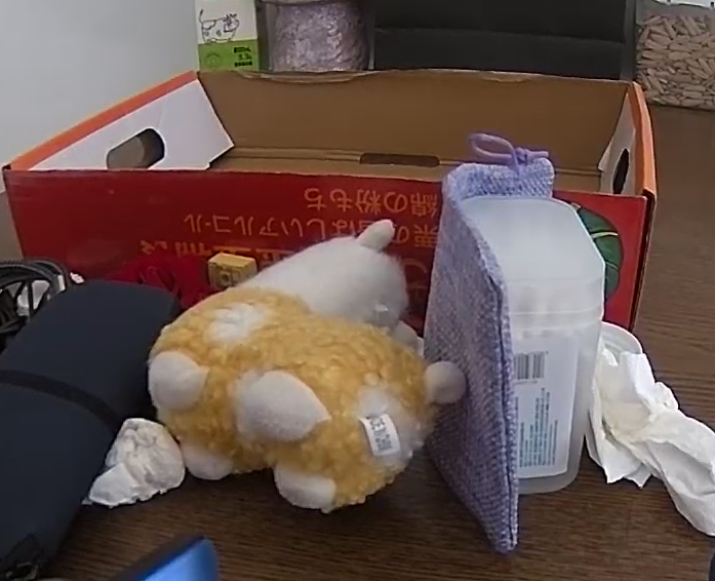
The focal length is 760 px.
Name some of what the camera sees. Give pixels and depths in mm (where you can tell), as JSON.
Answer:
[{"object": "purple pouch", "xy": [481, 360], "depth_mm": 205}, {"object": "clear plastic box", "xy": [553, 340]}]

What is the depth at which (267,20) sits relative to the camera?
85.7 centimetres

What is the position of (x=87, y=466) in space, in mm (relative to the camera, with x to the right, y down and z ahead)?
(-93, 58, 245)

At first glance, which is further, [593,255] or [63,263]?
[63,263]

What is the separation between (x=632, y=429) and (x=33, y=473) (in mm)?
204

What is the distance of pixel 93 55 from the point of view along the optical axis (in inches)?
40.27

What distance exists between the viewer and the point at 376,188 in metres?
0.321

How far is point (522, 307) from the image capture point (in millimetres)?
220

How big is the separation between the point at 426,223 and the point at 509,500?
5.64 inches

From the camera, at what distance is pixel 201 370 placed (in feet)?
0.791

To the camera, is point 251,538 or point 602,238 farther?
point 602,238

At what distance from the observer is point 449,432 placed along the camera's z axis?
248 mm

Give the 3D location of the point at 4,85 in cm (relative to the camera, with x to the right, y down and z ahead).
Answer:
(-56.8, -33.1, 109.6)

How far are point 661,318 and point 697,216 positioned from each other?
147 mm

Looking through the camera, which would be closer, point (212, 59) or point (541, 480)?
point (541, 480)

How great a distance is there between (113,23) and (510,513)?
0.977m

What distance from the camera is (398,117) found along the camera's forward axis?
0.542 metres

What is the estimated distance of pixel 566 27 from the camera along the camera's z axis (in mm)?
704
